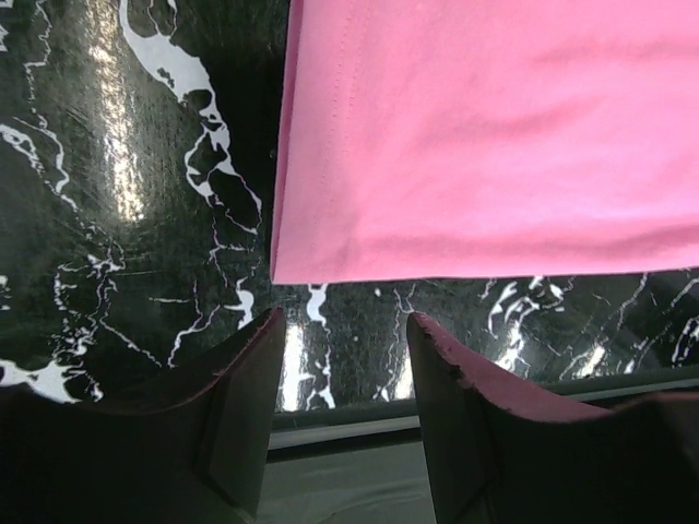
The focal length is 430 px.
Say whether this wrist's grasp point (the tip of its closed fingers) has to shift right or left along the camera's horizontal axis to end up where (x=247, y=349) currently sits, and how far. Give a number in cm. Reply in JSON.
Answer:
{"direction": "left", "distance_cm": 2.3}

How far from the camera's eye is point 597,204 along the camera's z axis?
8.36 inches

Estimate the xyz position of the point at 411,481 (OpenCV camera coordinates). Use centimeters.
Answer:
(4.4, 15.8, 31.0)

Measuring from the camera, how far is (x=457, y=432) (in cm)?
8.0

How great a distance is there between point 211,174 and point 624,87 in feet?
0.579

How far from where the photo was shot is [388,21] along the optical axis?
14.6cm

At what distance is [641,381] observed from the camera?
0.326 m

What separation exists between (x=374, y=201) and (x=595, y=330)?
0.622 feet

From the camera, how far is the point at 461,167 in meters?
0.184

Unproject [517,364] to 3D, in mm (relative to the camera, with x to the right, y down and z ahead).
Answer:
(106, 63, 272)

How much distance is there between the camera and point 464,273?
0.690ft

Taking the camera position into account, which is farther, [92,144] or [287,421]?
[287,421]

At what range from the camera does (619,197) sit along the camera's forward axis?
0.213m

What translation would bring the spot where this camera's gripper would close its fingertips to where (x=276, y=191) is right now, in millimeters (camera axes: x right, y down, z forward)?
(-27, -48, 18)

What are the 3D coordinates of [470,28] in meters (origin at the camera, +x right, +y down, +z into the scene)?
(0.044, -0.087, 0.155)

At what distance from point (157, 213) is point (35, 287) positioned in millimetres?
57

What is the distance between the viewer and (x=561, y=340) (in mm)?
271

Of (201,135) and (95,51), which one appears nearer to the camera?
(95,51)

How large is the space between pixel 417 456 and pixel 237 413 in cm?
24.5

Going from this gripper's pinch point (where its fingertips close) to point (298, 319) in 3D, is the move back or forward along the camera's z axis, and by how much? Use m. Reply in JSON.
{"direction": "forward", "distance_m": 0.058}

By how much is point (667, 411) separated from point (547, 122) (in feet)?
0.572

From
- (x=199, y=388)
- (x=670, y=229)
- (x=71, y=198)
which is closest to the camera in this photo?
(x=199, y=388)

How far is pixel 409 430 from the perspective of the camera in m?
0.282

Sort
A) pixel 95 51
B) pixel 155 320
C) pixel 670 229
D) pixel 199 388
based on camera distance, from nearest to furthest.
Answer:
pixel 199 388 < pixel 95 51 < pixel 155 320 < pixel 670 229

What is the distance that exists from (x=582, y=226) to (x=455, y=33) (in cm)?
12.1

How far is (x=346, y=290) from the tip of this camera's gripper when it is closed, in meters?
0.057

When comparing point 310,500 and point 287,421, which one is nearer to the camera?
point 287,421
